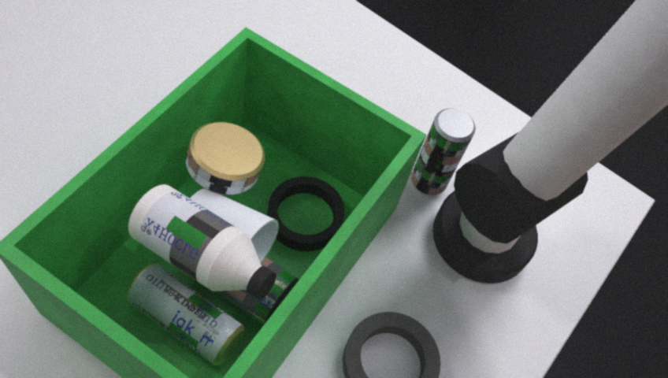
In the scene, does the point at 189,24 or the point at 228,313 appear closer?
the point at 228,313

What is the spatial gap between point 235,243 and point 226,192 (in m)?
0.117

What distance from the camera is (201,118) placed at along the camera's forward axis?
0.788m

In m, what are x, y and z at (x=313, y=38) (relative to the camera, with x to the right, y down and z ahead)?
(-0.033, -0.240, 1.024)

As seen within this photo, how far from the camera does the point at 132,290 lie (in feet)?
2.348

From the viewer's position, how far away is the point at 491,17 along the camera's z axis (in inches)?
81.01

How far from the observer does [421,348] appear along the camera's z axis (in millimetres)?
754

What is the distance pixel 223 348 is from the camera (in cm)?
69.1

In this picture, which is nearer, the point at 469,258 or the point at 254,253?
the point at 254,253

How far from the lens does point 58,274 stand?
698 millimetres

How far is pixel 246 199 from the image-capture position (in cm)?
84.9

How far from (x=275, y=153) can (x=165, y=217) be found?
0.297m

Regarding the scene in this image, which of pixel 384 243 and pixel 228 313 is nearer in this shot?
pixel 228 313

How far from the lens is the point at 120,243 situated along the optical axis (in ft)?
2.581

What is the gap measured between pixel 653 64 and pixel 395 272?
422 millimetres

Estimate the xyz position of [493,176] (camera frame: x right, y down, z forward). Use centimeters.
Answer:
(17.2, -1.4, 69.0)

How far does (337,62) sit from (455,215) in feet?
1.064
